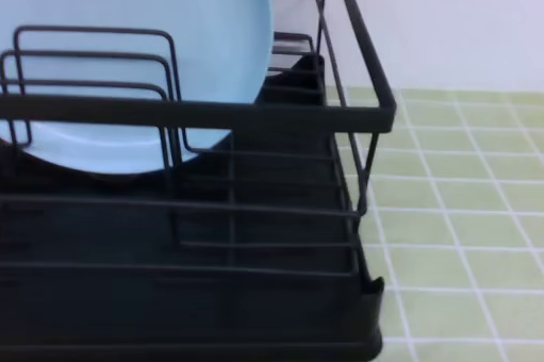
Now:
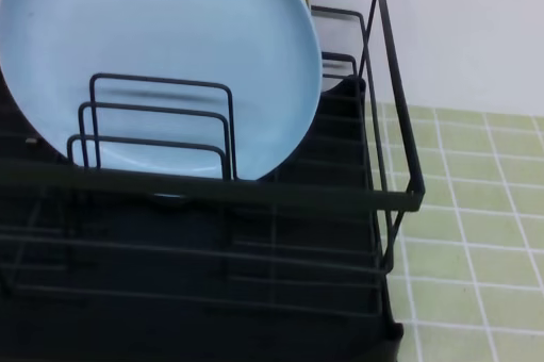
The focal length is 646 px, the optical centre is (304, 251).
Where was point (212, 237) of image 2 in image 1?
[162, 210]
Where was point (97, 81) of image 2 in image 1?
[22, 35]
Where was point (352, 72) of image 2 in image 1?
[309, 50]
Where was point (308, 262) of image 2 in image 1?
[272, 227]
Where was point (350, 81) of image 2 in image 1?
[307, 57]
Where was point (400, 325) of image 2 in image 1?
[380, 281]
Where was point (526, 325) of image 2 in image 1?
[518, 284]
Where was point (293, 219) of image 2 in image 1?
[253, 189]
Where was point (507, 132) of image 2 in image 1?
[476, 107]
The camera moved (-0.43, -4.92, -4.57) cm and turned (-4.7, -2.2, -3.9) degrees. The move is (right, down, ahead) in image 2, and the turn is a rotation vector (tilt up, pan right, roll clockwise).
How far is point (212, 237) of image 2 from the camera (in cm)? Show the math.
In image 1: (162, 210)
Lens distortion: small
With the camera's turn undone = (162, 210) rotated by (4.7, 2.2, 3.9) degrees = (192, 148)
Parallax in y = 148 - 237 = -89 px
Pixels from centre = 148 - 251 = -103 px
Depth = (focal length * move down - pixels from centre * move ahead) / parallax = (646 * (-4.92) - (-103) * (-4.57)) / (-89) = (-3178.32 - 470.71) / (-89) = -3649.03 / (-89) = 41.0 cm
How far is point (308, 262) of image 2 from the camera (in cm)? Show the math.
In image 1: (272, 227)
Lens distortion: small
With the camera's turn undone = (272, 227) rotated by (4.7, 2.2, 3.9) degrees = (300, 172)
Parallax in y = 172 - 262 = -90 px
Pixels from centre = 172 - 251 = -79 px
Depth = (focal length * move down - pixels from centre * move ahead) / parallax = (646 * (-4.92) - (-79) * (-4.57)) / (-90) = (-3178.32 - 361.03) / (-90) = -3539.35 / (-90) = 39.3 cm
